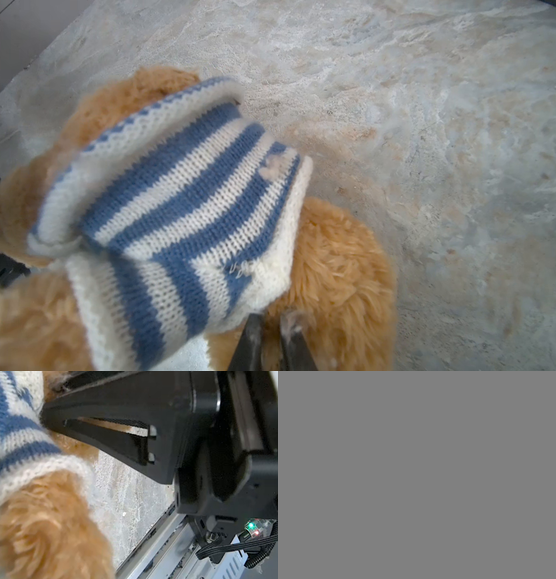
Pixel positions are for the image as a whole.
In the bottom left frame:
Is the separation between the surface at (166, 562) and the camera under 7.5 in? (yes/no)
no
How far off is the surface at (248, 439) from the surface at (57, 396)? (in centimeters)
9.7 cm
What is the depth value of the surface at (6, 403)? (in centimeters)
9.1 cm
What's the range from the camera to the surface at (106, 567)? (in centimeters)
8.7 cm
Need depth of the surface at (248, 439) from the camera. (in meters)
0.098 m
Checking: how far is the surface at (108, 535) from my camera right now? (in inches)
11.0 in
